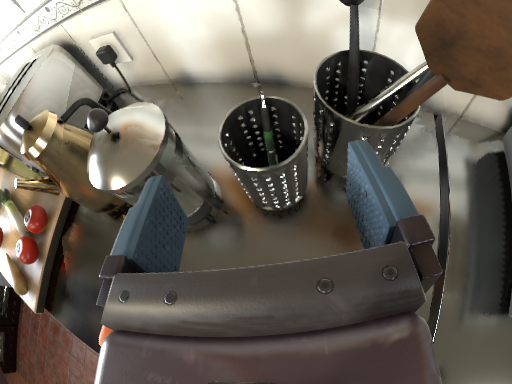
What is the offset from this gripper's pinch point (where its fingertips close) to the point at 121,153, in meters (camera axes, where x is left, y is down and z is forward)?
(0.116, -0.029, 0.059)

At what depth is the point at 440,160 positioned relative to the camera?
0.34m

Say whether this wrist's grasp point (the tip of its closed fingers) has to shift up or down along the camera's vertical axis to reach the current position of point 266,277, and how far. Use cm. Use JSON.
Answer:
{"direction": "down", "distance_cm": 2.6}

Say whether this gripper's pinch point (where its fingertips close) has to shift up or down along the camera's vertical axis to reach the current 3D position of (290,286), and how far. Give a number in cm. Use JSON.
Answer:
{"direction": "down", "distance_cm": 2.8}

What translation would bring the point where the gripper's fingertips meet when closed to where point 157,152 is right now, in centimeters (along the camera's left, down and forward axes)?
(8.6, -3.1, 7.0)

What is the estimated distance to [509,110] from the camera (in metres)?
0.27

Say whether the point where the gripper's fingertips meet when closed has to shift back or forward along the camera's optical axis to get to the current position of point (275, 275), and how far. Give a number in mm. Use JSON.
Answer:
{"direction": "back", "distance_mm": 67}

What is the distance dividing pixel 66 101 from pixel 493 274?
2.825 ft

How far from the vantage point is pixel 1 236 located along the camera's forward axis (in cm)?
41.0

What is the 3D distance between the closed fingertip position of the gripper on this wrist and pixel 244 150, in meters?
0.20

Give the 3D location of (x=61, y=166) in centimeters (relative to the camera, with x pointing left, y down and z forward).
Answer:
(26.4, -3.5, 26.6)

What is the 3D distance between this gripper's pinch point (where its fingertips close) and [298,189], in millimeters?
180

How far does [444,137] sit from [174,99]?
1.679 ft

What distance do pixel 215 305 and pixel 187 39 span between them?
1.452ft

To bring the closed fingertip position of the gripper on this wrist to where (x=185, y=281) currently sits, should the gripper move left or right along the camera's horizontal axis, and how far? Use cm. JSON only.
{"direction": "left", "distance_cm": 2.2}

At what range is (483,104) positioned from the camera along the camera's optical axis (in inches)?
11.40

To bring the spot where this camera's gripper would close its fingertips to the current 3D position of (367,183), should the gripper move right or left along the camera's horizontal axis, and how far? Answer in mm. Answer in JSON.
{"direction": "right", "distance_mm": 43}

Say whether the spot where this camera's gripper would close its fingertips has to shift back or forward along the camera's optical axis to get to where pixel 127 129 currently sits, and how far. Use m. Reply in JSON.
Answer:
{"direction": "forward", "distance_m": 0.065}

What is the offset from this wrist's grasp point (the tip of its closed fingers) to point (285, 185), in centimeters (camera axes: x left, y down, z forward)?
(-3.1, -0.4, 14.1)

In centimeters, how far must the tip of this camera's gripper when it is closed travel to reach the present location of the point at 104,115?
15.0
